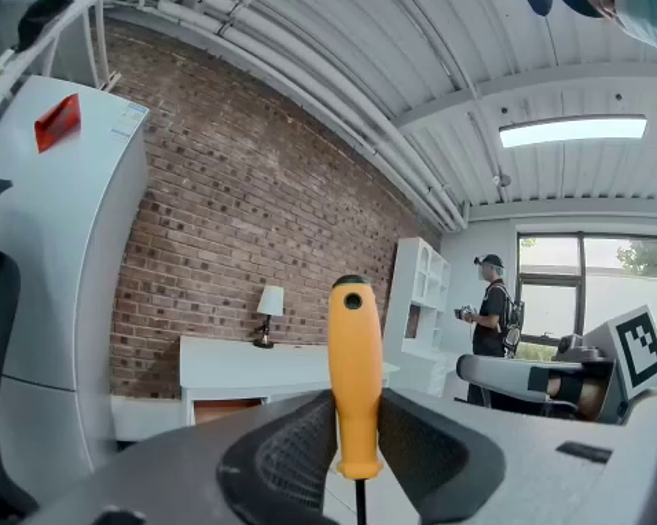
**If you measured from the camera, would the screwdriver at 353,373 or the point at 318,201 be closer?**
The screwdriver at 353,373

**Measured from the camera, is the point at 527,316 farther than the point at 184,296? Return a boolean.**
True

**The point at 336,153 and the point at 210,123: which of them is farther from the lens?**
The point at 336,153

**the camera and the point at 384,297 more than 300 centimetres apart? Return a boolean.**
False

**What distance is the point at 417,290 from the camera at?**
Around 200 centimetres

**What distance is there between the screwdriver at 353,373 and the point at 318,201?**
Around 168 centimetres

